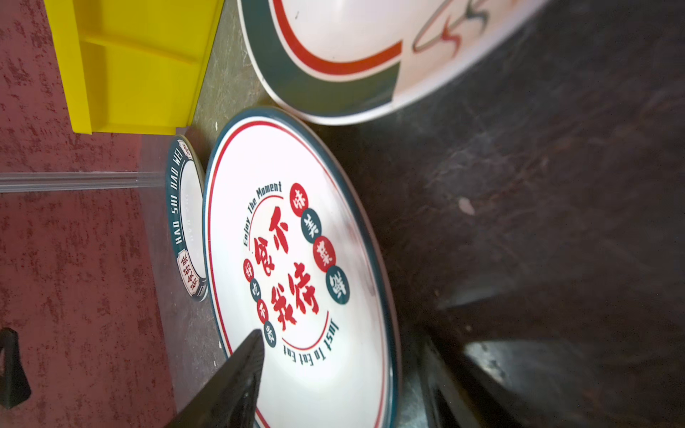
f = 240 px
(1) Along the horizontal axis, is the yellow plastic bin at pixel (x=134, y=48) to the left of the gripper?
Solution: yes
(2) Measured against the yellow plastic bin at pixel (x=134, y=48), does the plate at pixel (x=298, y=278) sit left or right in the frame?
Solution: right
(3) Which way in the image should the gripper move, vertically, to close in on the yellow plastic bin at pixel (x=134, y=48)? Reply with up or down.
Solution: up
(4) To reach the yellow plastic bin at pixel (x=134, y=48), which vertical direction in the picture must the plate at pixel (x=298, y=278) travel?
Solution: up
